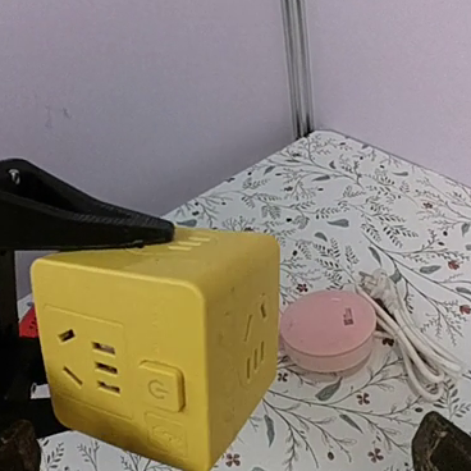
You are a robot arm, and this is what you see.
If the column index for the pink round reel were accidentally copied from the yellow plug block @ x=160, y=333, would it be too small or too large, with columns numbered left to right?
too small
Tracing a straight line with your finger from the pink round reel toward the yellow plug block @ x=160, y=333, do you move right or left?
left
